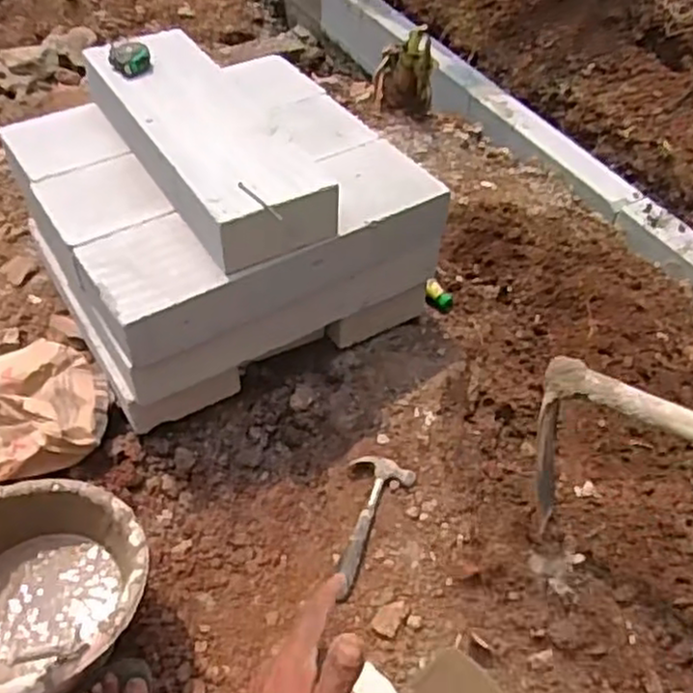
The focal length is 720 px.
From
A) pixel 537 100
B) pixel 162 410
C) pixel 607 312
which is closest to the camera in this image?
pixel 162 410

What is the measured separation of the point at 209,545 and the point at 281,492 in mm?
155

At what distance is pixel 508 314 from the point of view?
1686 millimetres

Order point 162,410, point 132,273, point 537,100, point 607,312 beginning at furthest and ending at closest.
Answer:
point 537,100 > point 607,312 > point 162,410 > point 132,273

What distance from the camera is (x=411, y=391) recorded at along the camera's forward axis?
55.78 inches

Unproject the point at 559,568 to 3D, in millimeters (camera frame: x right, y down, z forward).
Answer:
(363, 378, 1235)

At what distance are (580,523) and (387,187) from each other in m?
0.731

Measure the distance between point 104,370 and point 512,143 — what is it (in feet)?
4.961

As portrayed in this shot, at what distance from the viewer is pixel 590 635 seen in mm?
1224

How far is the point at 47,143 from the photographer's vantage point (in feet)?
4.508

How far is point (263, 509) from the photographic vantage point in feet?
4.128

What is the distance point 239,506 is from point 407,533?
11.61 inches

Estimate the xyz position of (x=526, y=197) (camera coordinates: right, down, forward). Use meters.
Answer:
(0.459, -0.380, 1.846)

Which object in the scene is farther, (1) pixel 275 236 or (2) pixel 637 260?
(2) pixel 637 260

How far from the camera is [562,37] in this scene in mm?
2657

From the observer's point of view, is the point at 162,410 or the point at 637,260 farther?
the point at 637,260

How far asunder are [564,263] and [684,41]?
47.20 inches

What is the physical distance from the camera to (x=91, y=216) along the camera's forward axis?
1.220 metres

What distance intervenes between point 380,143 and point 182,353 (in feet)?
1.897

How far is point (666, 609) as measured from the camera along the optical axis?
129.4 cm

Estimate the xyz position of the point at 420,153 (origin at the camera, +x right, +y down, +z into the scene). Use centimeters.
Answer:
(19.8, -51.5, 193.8)

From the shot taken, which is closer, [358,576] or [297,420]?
[358,576]

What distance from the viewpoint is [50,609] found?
1.025 metres
